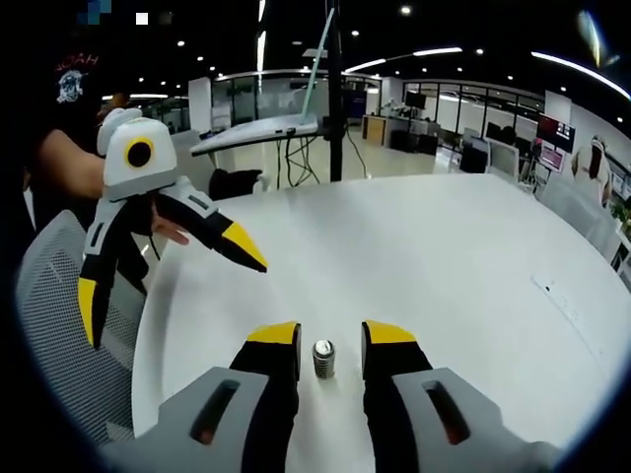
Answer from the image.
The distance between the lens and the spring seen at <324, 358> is 12cm.
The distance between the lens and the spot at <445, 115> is 455cm.
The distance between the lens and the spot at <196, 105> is 414cm.
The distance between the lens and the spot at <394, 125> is 443cm.
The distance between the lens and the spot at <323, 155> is 362cm.
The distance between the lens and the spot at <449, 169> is 373cm.
